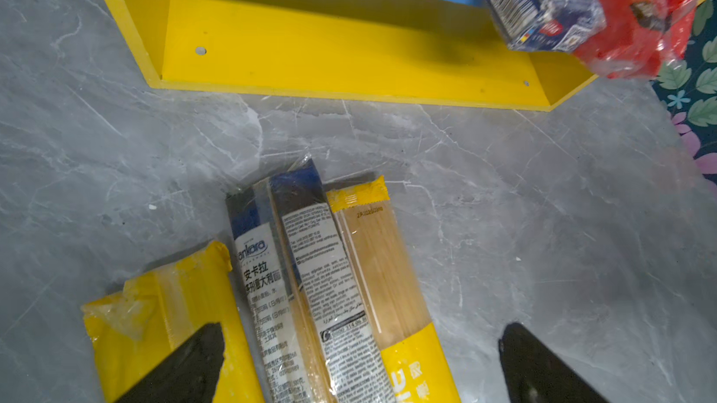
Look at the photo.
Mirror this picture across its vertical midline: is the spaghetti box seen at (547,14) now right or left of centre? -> Left
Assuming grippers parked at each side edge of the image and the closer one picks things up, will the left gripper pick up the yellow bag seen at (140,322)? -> Yes
